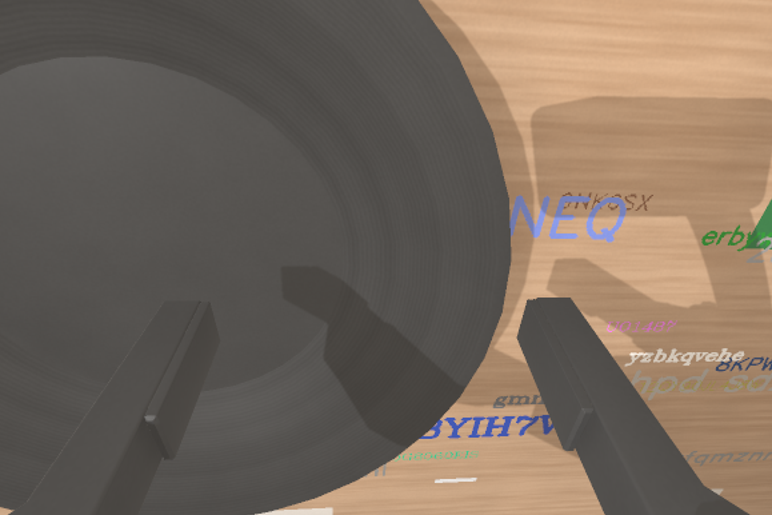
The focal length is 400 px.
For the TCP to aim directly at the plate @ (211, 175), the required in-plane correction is 3.9 centimeters left and 2.1 centimeters up.
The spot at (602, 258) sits 8.2 centimeters from the gripper's fingertips.
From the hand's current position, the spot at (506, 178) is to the right.
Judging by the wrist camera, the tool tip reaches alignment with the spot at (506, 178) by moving up.
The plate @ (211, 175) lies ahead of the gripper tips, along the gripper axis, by 2.8 centimeters.
